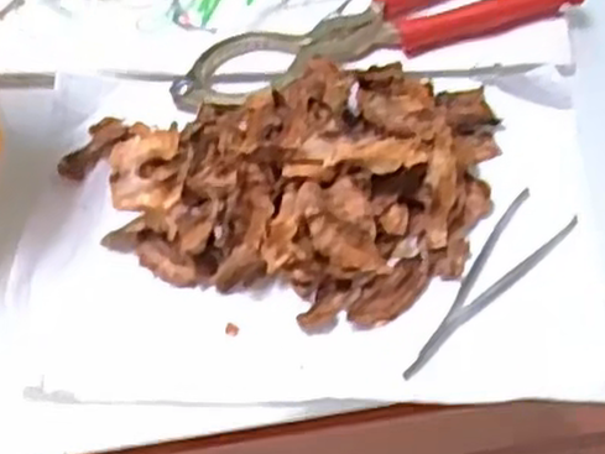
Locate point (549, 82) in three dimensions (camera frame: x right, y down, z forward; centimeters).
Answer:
(8.8, -5.1, 33.2)

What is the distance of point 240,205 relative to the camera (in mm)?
300

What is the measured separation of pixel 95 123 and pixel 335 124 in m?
0.096

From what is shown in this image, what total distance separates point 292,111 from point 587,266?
10.9 centimetres

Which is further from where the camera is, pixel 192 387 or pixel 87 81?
pixel 87 81

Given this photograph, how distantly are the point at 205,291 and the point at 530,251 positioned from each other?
0.106 meters

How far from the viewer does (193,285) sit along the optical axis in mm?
303

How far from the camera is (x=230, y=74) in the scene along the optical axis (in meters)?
0.356

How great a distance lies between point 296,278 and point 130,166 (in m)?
0.074

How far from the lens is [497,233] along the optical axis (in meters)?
0.307

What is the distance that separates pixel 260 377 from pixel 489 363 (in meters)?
0.070

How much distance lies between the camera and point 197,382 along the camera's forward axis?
28.6cm

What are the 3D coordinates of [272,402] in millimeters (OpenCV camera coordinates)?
(-9, 53, 281)

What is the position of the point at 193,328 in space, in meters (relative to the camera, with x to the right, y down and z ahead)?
(-0.034, 0.032, 0.295)

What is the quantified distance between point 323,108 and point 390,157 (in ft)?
0.103

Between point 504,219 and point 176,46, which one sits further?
point 176,46

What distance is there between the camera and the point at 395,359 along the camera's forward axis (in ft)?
0.923

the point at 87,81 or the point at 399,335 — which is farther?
the point at 87,81

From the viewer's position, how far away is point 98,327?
296 mm

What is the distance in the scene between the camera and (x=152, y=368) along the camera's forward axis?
11.36 inches

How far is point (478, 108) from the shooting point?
33.5 centimetres
